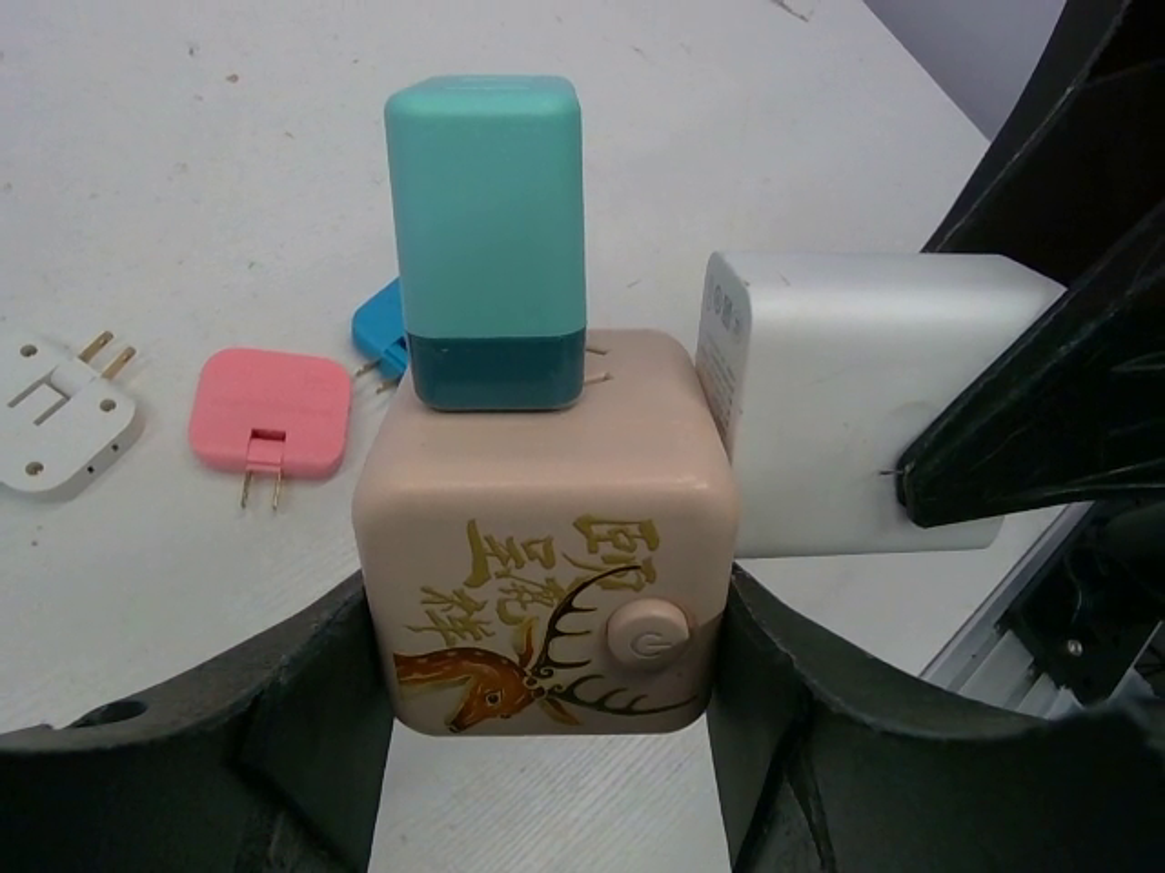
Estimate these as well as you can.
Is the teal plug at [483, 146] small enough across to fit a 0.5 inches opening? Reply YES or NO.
NO
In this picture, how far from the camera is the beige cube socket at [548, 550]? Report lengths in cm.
10.0
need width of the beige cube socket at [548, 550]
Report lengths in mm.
54
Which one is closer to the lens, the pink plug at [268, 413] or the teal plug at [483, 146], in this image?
teal plug
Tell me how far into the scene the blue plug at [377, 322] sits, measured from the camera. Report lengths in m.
0.347
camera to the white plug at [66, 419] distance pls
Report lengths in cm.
28.8
